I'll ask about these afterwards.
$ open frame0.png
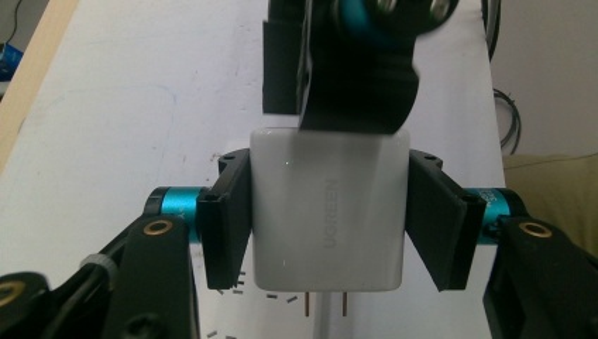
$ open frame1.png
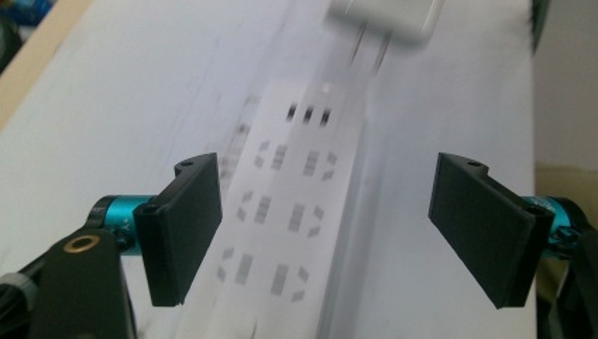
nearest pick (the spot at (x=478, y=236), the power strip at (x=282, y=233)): The spot at (x=478, y=236).
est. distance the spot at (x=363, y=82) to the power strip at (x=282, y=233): 16.1 centimetres.
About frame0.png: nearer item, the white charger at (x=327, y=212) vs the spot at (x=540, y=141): The white charger at (x=327, y=212).
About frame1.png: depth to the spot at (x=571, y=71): 94.7 centimetres.
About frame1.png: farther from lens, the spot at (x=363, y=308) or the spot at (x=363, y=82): The spot at (x=363, y=82).
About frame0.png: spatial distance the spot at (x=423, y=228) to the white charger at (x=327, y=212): 2.7 centimetres.
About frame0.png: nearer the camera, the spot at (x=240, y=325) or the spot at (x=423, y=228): The spot at (x=423, y=228).
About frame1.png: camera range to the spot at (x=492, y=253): 8.1 centimetres.
